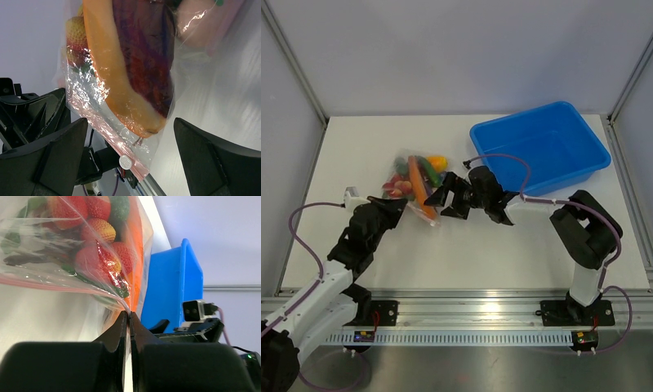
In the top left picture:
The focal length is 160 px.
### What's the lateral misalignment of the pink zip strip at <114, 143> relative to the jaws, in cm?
1.7cm to the left

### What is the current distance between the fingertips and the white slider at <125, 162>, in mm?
52mm

